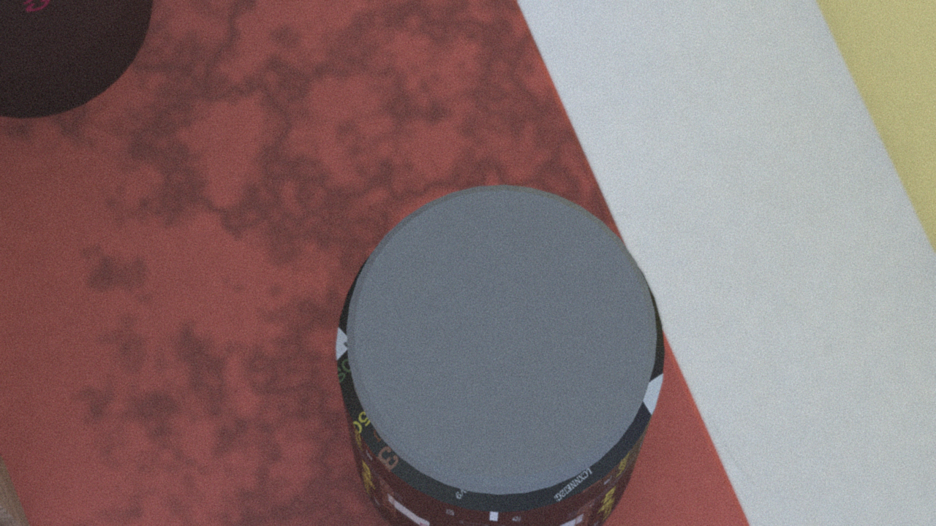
How much distance separates the camera from the jar at (499, 363)? Round it. 69cm.
Tell me the distance between the jar at (499, 363) and the spot at (43, 33). Round it. 18cm.
How far into the scene is the spot at (570, 255), counting from the camera? Round it. 69cm.
How far is the spot at (43, 33) from where the picture was taken? Round it. 78cm.
How far off is the spot at (627, 483) from whoever took this picture? Round it. 80cm.
Check whether the distance from the camera to the spot at (457, 188) exceeds 40cm. Yes.
